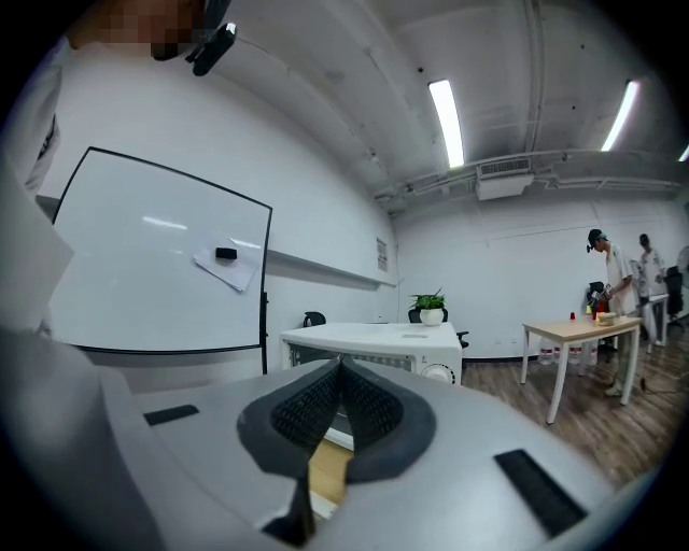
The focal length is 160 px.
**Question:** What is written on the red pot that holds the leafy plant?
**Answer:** The pot is white, not red, and no writing is visible on it.

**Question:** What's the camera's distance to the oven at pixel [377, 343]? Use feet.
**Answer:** Around 0.9 ft

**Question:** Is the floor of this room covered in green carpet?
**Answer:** No, it looks like wood.

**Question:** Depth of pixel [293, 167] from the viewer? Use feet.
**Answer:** Around 4.4 ft

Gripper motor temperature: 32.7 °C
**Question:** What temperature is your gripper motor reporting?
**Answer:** My gripper motor is reporting 32.7 °C.

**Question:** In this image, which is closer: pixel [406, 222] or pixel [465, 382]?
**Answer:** Pixel [465, 382]

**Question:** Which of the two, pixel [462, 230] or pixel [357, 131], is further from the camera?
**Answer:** Pixel [462, 230]

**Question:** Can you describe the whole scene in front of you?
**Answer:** I see a bright room with white walls, long ceiling lights and exposed pipes overhead. A whiteboard stands on the left, a white appliance with a potted plant on it is ahead, and people are standing near light-coloured tables on the right. My gripper's dark jaws are in the foreground.

